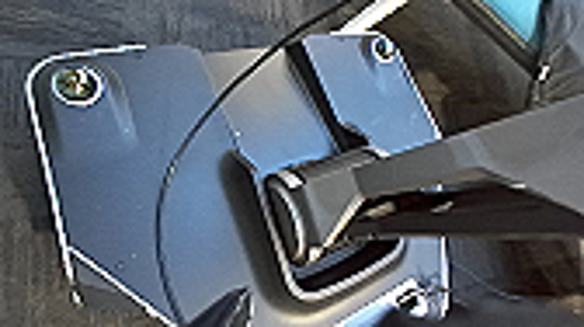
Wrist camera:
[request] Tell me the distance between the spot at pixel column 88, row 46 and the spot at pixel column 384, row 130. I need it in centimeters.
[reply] 61.8
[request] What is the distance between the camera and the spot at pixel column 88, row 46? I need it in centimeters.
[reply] 63.6
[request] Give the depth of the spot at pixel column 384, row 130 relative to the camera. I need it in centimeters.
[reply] 58.2
